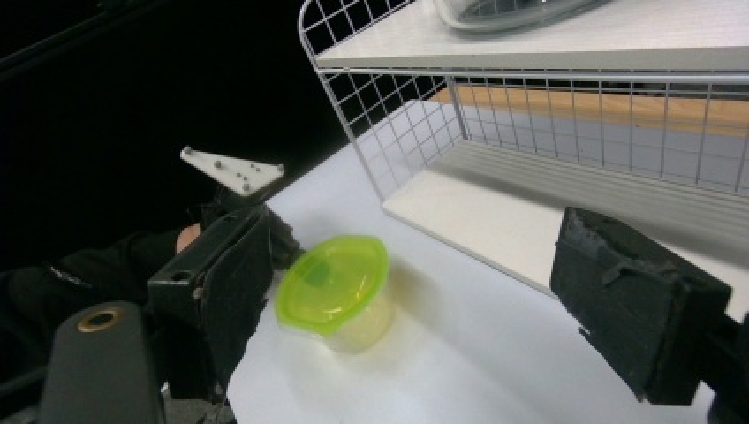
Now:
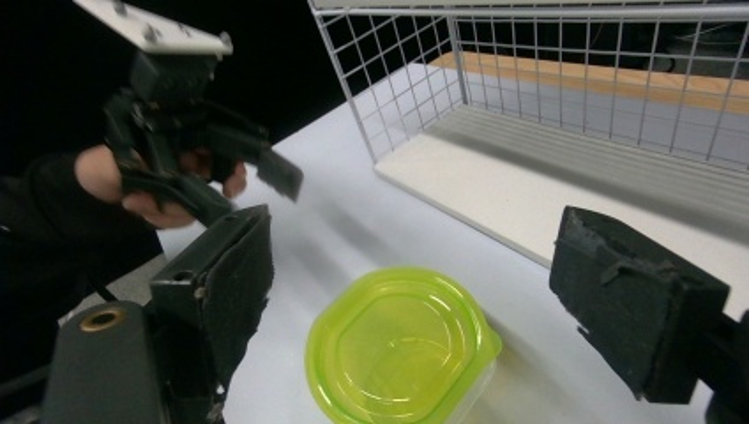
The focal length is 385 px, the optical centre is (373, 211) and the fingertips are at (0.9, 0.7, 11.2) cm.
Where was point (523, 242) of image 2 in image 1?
[524, 272]
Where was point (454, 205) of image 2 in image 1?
[459, 238]
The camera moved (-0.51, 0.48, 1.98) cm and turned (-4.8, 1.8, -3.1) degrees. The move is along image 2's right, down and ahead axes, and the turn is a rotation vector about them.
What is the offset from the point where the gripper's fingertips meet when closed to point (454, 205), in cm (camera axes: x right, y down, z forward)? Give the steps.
Match in image 1: (459, 238)
Lens distortion: small
With the camera's turn undone = (459, 238) rotated by (4.8, -1.8, 3.1) degrees = (445, 210)
Parallax in x = 445 - 454 = -9 px, too small to triangulate
Depth ≈ 35.7 cm
Right of the camera = (x - centre x) · depth / focal length = (454 - 373) · 35.7 / 385 = 7.5 cm
Down from the camera = (y - centre y) · depth / focal length = (205 - 211) · 35.7 / 385 = -0.6 cm
From the fingertips = (right, down, depth) - fingertips = (7.5, -0.6, 35.7) - (0.9, 0.7, 11.2) = (6.6, -1.3, 24.5) cm
Between the fingers? no
